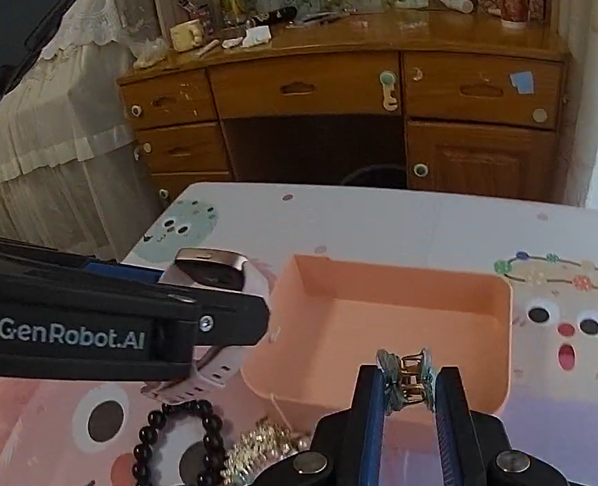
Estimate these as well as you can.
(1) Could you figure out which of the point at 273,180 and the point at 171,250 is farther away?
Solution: The point at 273,180.
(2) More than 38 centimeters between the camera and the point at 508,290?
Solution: No.
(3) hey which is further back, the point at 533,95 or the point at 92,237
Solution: The point at 92,237.
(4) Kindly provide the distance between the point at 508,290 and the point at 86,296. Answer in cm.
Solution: 27.9 centimeters.
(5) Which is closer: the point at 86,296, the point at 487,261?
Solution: The point at 86,296.
